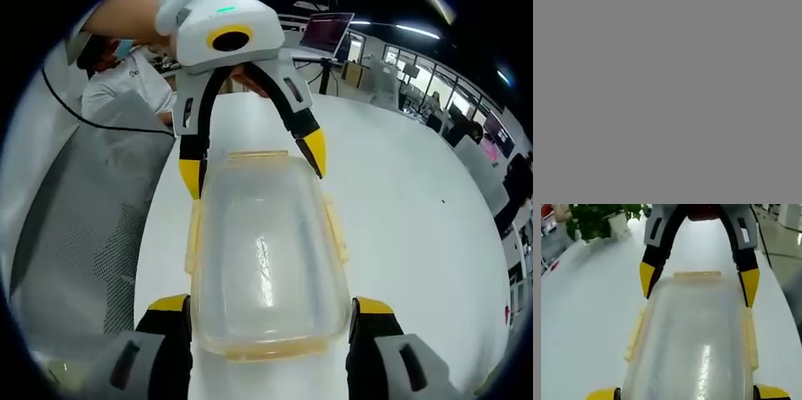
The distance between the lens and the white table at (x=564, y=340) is 0.259 m.
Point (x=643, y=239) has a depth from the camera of 0.507 m.
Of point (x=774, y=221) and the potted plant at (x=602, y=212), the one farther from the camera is point (x=774, y=221).
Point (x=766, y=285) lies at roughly 0.247 m from the camera.
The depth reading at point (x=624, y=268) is 0.383 m.
